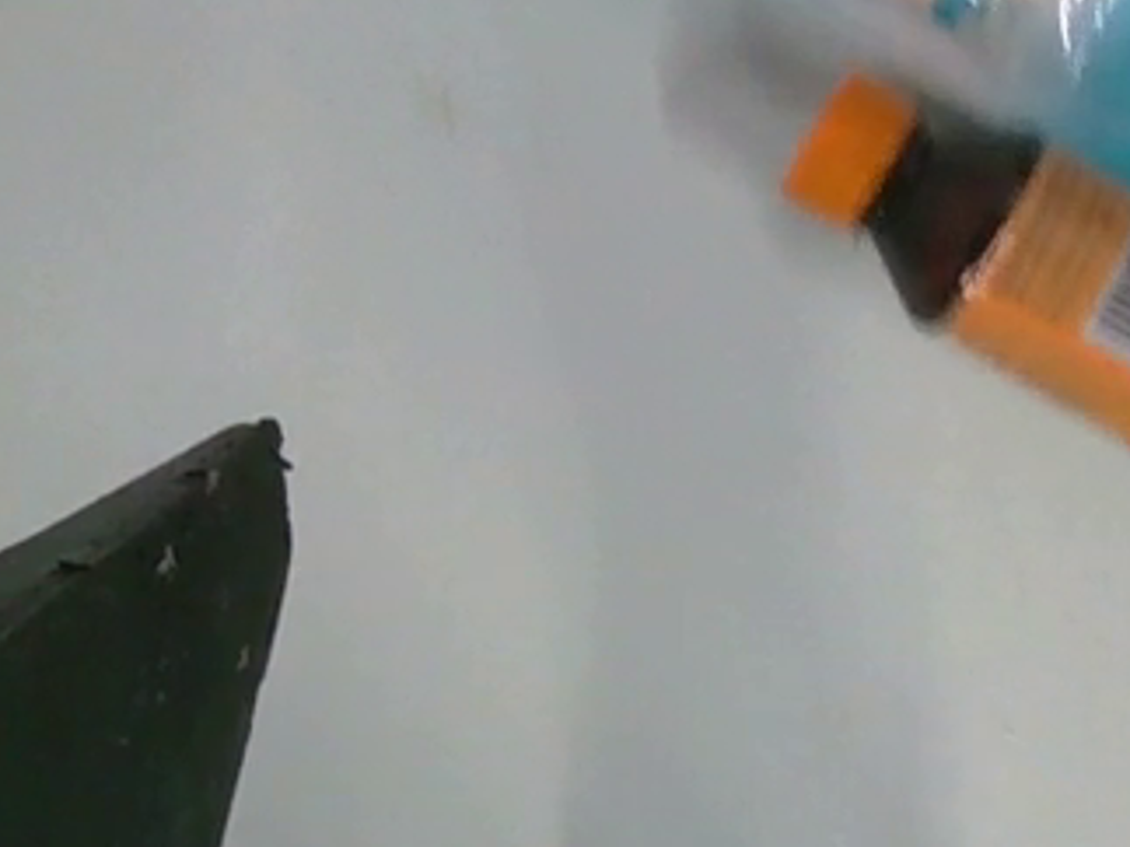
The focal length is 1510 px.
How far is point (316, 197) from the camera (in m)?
0.343
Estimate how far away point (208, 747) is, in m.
0.126
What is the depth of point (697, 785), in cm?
35.8
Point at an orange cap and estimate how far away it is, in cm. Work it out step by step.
Pixel: (848, 148)
Edges: (815, 211), (885, 86)
Size in the image = sqrt((885 - 815)^2 + (211 - 86)^2) = 143 px
Real size: about 2.8 cm
Distance = focal length * real size / size in the image = 1510 * 2.8 / 143 = 29.6 cm
